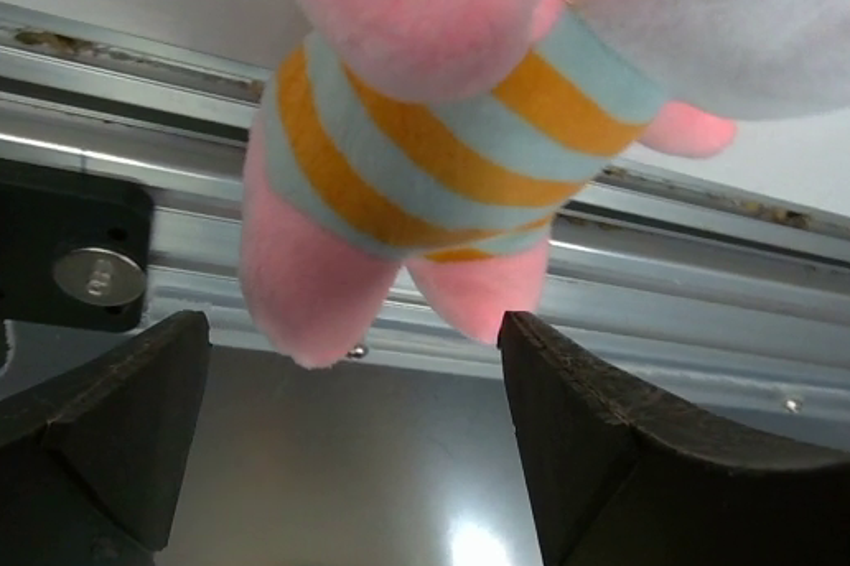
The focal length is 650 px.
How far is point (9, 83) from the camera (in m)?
0.192
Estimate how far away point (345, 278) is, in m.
0.137
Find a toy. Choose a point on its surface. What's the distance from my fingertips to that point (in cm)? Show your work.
Where the fingertips would meet: pixel (353, 324), depth ≈ 14.9 cm
Toy: pixel (529, 18), depth ≈ 9.8 cm
Forward = object depth - fingertip depth = 9.8 - 14.9 = -5.1 cm
Right of the fingertips ≈ 2.9 cm
Down from the fingertips ≈ -5.2 cm
Total distance = √(forward² + right² + down²) = √((-5.1)² + 2.9² + (-5.2)²) = 7.8 cm
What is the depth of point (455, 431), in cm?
33.8
